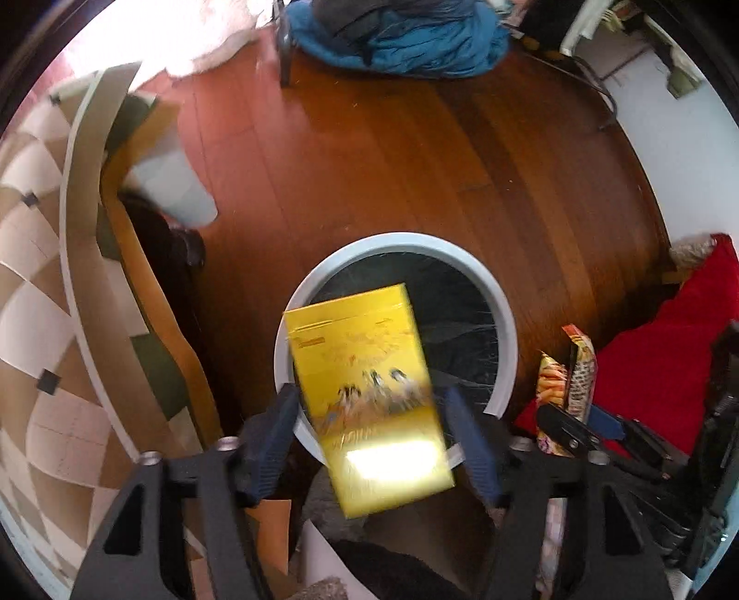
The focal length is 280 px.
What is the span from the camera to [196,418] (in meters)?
0.214

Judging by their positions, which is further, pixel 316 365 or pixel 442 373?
pixel 442 373

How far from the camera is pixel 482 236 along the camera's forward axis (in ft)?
1.939

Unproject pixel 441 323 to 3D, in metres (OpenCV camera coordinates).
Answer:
(0.098, 0.014, 0.387)

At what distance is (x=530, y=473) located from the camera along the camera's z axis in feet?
0.192

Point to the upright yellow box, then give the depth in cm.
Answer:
[370, 397], 10.4 cm

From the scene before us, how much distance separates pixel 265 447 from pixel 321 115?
67.6 cm

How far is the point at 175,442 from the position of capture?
0.501 feet

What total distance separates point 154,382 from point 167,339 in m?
0.066

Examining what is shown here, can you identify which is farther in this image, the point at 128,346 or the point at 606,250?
the point at 606,250

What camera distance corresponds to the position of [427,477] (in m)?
0.101

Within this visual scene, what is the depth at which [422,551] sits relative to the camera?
1.739 feet

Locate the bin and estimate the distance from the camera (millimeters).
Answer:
(504, 323), 281 millimeters

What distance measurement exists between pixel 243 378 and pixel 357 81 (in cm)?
74.9

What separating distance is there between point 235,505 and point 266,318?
1.550 ft

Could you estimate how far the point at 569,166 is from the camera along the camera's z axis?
68.7 centimetres

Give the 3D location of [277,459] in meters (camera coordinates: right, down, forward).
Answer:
(-0.030, 0.046, 0.078)

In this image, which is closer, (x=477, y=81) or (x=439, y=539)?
(x=439, y=539)

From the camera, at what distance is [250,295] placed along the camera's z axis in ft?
1.606
